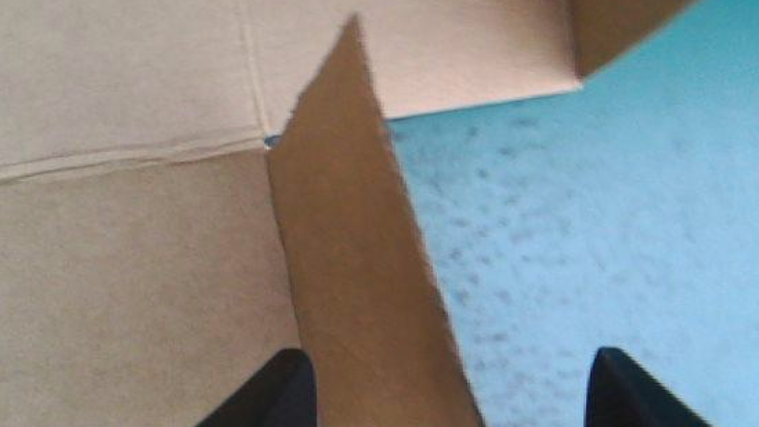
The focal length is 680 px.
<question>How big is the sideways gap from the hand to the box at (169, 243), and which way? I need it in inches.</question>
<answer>3.1 left</answer>
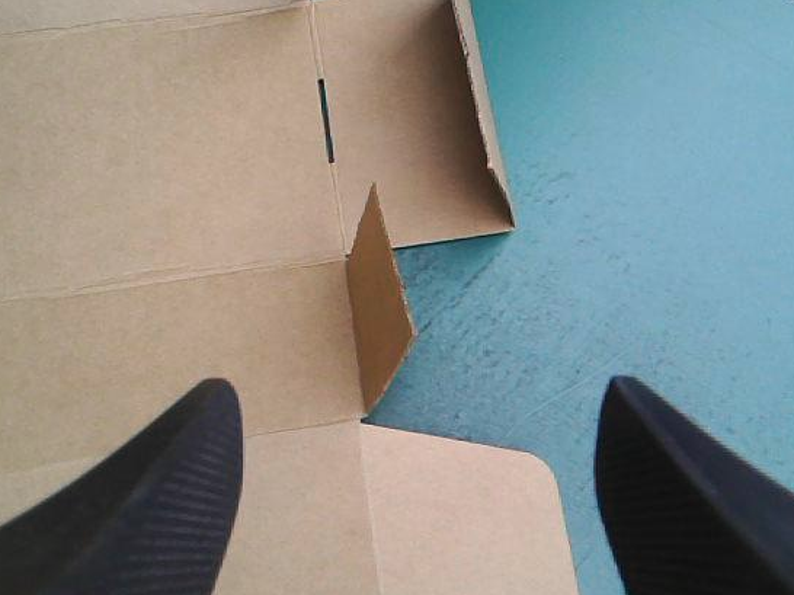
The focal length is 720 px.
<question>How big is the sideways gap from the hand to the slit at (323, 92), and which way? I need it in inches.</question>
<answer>2.2 left</answer>
